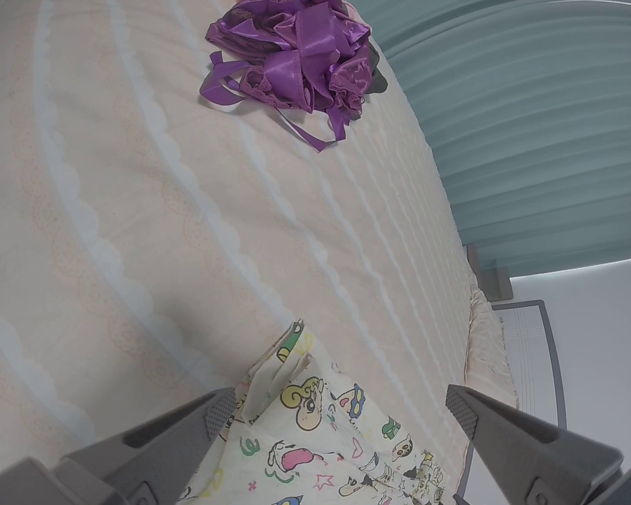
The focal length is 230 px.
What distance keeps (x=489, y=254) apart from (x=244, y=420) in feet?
6.210

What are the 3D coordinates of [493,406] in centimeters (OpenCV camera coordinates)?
(5.8, 4.9, 4.9)

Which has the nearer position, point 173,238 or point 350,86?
point 173,238

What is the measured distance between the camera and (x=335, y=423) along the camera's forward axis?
6.46 inches

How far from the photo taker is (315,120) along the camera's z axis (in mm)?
293

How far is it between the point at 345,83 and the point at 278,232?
24.5cm

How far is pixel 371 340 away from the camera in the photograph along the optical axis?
27.2 cm

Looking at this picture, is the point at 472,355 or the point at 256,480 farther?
the point at 472,355

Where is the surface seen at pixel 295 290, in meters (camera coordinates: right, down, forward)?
(-0.018, 0.034, 0.204)

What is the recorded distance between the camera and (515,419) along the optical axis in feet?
0.127

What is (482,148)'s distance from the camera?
1.068 meters

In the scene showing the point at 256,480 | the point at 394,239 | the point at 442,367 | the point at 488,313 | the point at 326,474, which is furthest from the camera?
the point at 488,313

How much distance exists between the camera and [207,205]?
0.165 metres

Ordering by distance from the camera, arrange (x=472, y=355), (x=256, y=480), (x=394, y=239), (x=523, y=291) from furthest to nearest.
(x=523, y=291), (x=472, y=355), (x=394, y=239), (x=256, y=480)

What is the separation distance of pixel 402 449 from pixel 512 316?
1.359 meters

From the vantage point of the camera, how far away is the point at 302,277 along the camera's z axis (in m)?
0.214

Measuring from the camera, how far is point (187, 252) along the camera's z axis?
0.146 meters

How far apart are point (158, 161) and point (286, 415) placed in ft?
0.665

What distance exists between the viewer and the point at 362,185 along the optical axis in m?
0.353

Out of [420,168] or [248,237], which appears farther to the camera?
[420,168]

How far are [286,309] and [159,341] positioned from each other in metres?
0.103

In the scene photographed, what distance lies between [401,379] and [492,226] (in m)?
1.502

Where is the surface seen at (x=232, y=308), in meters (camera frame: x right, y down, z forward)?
(-0.062, 0.040, 0.159)
